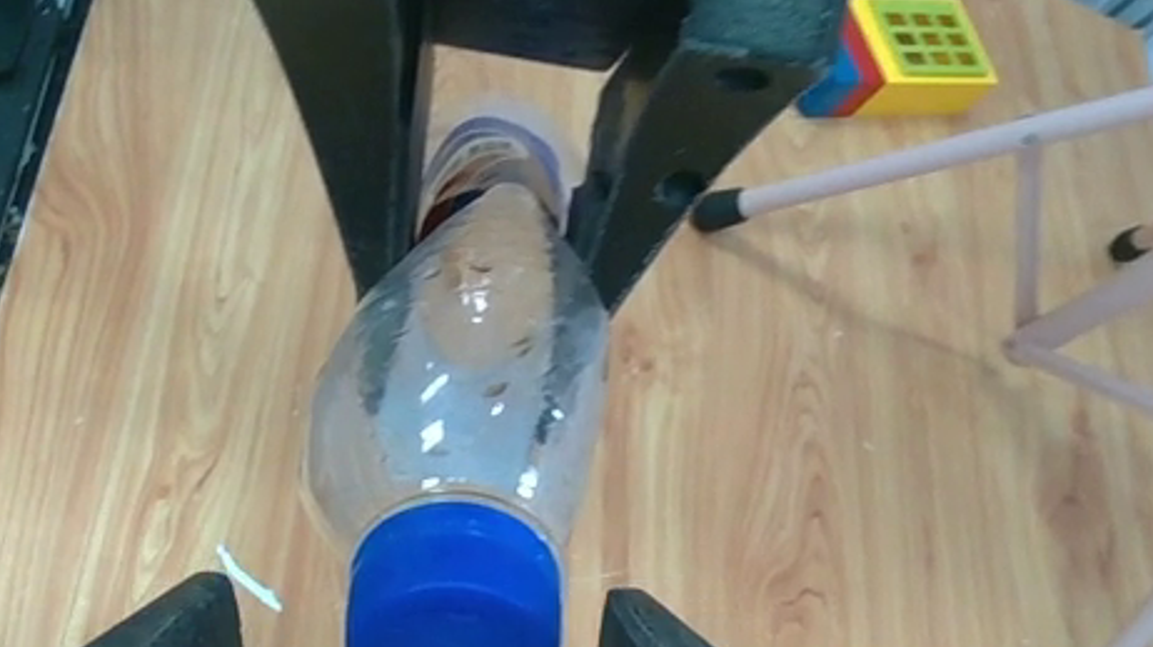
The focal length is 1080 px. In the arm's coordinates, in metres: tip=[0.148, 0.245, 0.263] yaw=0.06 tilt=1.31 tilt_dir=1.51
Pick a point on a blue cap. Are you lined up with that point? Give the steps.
Blue cap: pixel (457, 608)
Where the gripper would land if lowered straight down: (415, 608)
Gap right in the picture: about 0.001 m
Gap up in the picture: about -0.004 m
Picture right, in the arm's axes = (cos(yaw), sin(yaw)) = (cos(0.06), sin(0.06)) = (0.998, 0.060)
Picture up, in the arm's axes = (-sin(yaw), cos(yaw)) = (-0.060, 0.998)
Move = gap right * picture right + gap up * picture up = 0.001 * (0.998, 0.060) + (-0.004) * (-0.060, 0.998) = (0.001, -0.004) m
Goal = tip + move = (0.148, 0.245) + (0.001, -0.004) = (0.149, 0.241) m
Length of the move = sqrt(0.001^2 + (-0.004)^2) = 0.004 m
Lined up (within 0.02 m)? 0.004 < 0.02, so yes
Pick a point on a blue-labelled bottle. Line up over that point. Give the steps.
Blue-labelled bottle: pixel (457, 390)
Where the gripper would land if lowered straight down: (415, 608)
Gap right in the picture: about 0.005 m
Gap up in the picture: about 0.033 m
Picture right, in the arm's axes = (cos(yaw), sin(yaw)) = (cos(0.06), sin(0.06)) = (0.998, 0.060)
Picture up, in the arm's axes = (-sin(yaw), cos(yaw)) = (-0.060, 0.998)
Move = gap right * picture right + gap up * picture up = 0.005 * (0.998, 0.060) + 0.033 * (-0.060, 0.998) = (0.003, 0.033) m
Goal = tip + move = (0.148, 0.245) + (0.003, 0.033) = (0.151, 0.278) m
Length of the move = sqrt(0.003^2 + 0.033^2) = 0.033 m
Lined up to begin with (within 0.02 m)? 0.033 >= 0.02, so no
